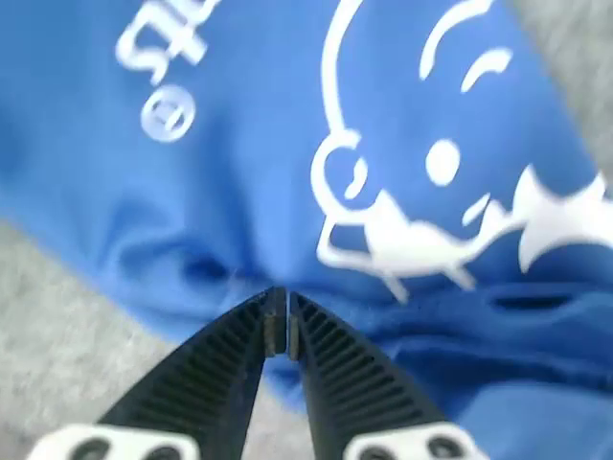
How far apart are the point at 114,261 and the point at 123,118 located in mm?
42

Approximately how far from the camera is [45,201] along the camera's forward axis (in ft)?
0.410

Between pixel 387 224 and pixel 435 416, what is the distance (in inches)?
2.50

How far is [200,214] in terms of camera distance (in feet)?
0.422

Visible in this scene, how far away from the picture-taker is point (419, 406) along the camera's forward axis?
8.6cm

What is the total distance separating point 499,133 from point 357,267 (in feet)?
0.191

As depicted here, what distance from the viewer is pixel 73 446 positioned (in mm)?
69

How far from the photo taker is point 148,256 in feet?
0.429

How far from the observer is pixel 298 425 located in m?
0.186

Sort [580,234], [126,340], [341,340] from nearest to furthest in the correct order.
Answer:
[341,340] → [580,234] → [126,340]

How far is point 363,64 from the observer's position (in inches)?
4.43

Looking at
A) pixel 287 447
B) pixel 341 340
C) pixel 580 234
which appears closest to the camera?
pixel 341 340

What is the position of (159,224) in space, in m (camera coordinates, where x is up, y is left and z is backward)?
(0.002, 0.046, -0.128)

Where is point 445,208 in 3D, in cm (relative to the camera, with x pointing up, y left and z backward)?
(0.7, -3.9, -13.0)

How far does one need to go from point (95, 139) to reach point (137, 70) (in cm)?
2.3

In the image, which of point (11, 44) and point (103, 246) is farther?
point (103, 246)

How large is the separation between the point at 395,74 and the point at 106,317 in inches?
5.27

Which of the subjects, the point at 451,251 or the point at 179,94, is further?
the point at 451,251

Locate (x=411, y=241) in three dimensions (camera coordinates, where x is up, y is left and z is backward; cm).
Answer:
(-0.4, -3.0, -13.6)

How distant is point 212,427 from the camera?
81mm

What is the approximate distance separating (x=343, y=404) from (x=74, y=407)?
151mm

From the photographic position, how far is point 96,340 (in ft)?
0.553

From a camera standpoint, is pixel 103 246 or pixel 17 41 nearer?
pixel 17 41
